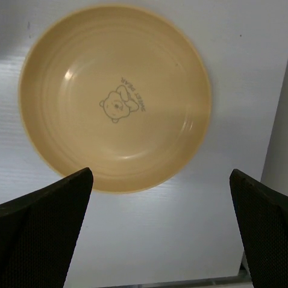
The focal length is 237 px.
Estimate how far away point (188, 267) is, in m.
0.363
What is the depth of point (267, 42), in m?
0.292
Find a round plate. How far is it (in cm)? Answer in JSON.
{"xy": [117, 97], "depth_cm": 27.0}
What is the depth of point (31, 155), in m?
0.267
